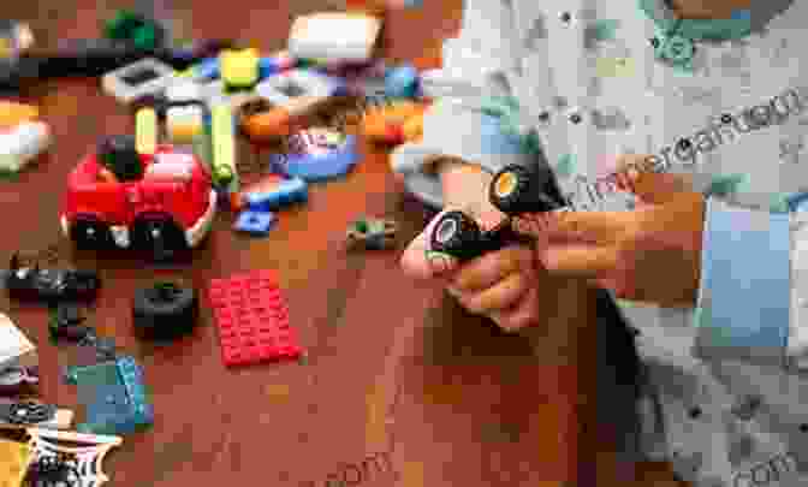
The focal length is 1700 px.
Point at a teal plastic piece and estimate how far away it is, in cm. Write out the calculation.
Location: (112, 397)
Edges: (83, 367), (143, 427)
Span in pixels = sqrt((143 - 83)^2 + (427 - 367)^2) = 85 px
Actual span: about 3.7 cm
Distance = focal length * actual span / span in pixels = 1700 * 3.7 / 85 = 74.0 cm
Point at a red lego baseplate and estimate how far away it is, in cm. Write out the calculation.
Location: (251, 319)
Edges: (232, 275), (271, 358)
Span in pixels = sqrt((271 - 232)^2 + (358 - 275)^2) = 92 px
Actual span: about 4.2 cm
Distance = focal length * actual span / span in pixels = 1700 * 4.2 / 92 = 77.6 cm
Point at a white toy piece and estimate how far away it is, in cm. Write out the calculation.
Location: (334, 36)
Edges: (289, 39), (378, 35)
Span in pixels = sqrt((378 - 289)^2 + (39 - 35)^2) = 89 px
Actual span: about 5.2 cm
Distance = focal length * actual span / span in pixels = 1700 * 5.2 / 89 = 99.3 cm
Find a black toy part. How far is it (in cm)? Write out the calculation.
Location: (468, 236)
Edges: (431, 236), (517, 237)
Span in pixels = sqrt((517 - 431)^2 + (237 - 236)^2) = 86 px
Actual span: about 3.9 cm
Distance = focal length * actual span / span in pixels = 1700 * 3.9 / 86 = 77.1 cm
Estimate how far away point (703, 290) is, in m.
0.72
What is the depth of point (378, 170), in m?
0.90
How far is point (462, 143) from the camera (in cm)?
86.7
